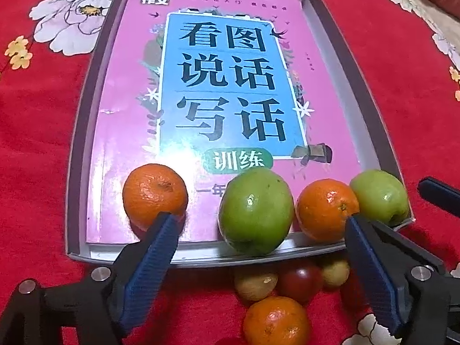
The true width of the larger green apple at 255,210 is 0.042 m.
In the real scene, the orange at 275,327 and the larger green apple at 255,210 are separated by 0.072 m, point to point.
